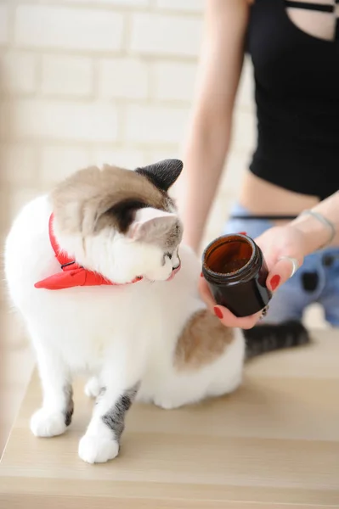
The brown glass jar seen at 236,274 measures 6.3 cm across.
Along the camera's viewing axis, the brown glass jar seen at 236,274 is 81.6 cm out.
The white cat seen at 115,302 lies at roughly 82.7 cm from the camera.
